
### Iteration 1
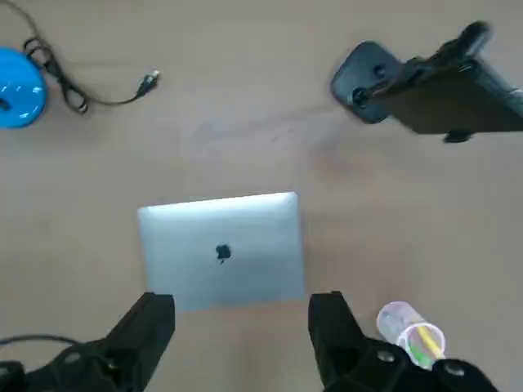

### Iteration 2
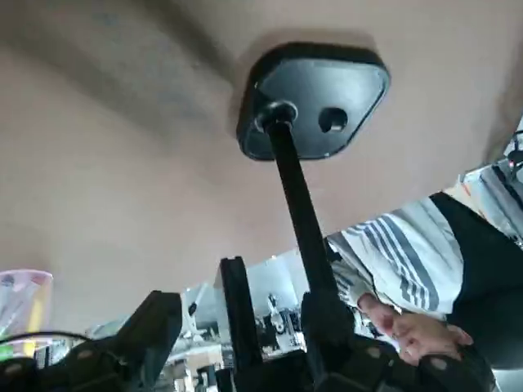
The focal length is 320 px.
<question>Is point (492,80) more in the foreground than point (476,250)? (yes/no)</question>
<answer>yes</answer>
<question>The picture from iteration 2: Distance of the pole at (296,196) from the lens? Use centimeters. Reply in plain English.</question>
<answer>The z-distance from the camera to the pole at (296,196) is 23.8 cm.</answer>
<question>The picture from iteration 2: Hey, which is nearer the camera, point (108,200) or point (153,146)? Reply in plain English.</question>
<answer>Comparing point (108,200) and point (153,146), the smaller distance from the camera belongs to point (153,146).</answer>
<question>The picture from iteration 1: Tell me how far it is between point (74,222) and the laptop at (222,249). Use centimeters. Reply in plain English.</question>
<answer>A string stretched from point (74,222) to the laptop at (222,249) would measure 28.6 cm.</answer>
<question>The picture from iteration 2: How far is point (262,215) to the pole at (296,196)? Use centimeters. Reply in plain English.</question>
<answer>The pole at (296,196) lies at a distance from point (262,215) of about 24.6 cm.</answer>
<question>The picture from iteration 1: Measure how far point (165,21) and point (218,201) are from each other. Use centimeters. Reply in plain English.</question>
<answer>Point (165,21) and point (218,201) sit about 34.0 cm from each other.</answer>
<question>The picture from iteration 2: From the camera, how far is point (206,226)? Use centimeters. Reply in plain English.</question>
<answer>The range from the camera to point (206,226) is 46.7 cm.</answer>
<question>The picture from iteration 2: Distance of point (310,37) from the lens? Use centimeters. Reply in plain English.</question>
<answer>The scene depth at point (310,37) is 23.1 cm.</answer>
